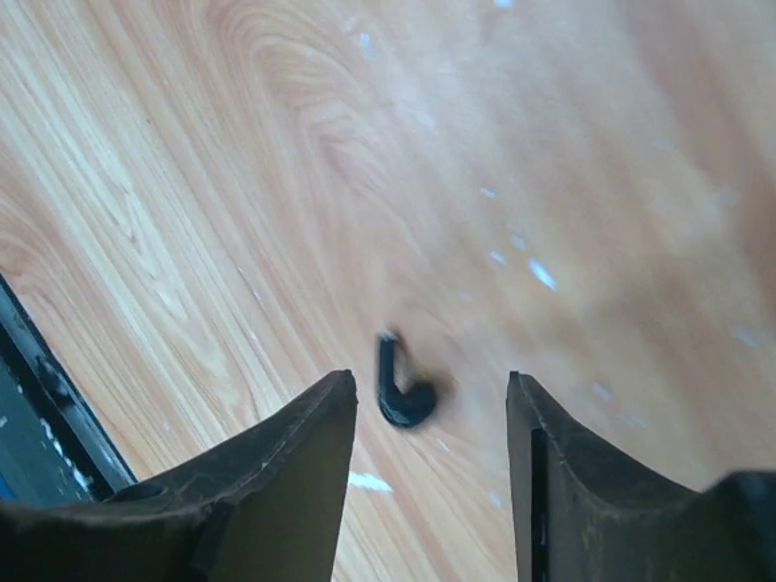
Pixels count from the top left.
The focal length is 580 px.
Q: How far should you strafe to line up with the black earbud seen at [407, 404]? (in m) Digits only. Count right as positive.
A: -0.007
Q: How far does the hand need to go straight ahead to be even with the black earbud seen at [407, 404]? (in m) Digits only.
A: 0.016
